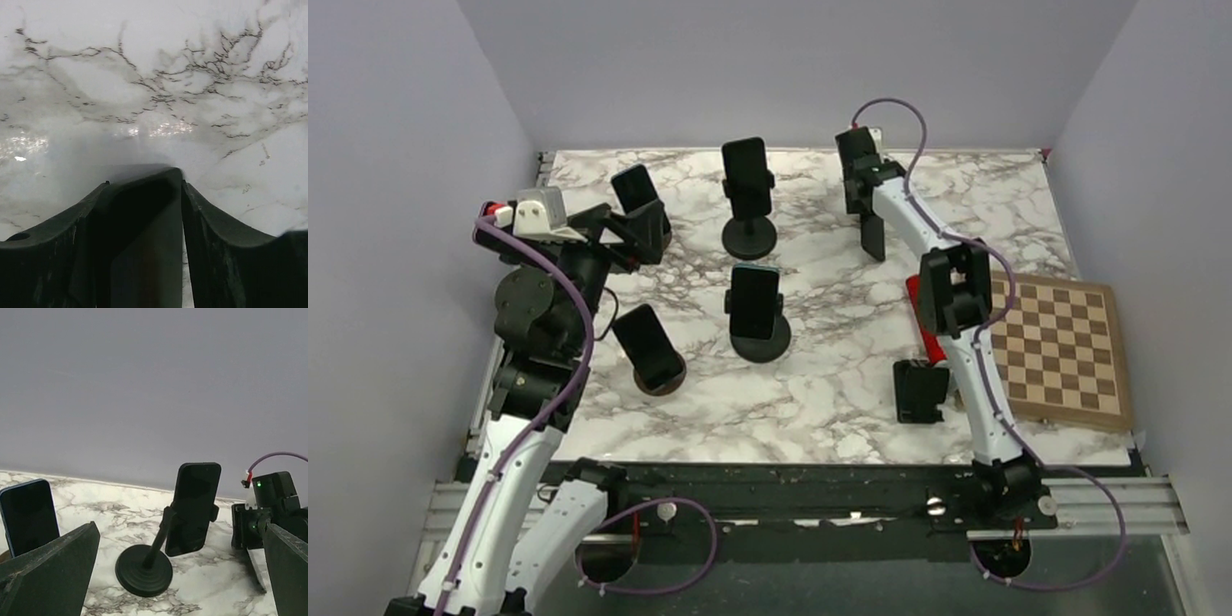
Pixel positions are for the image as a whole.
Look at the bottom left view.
How far would the fingers have to move in a straight line to touch the tall stand located at (x=157, y=548)? Measure in mm. Answer: 397
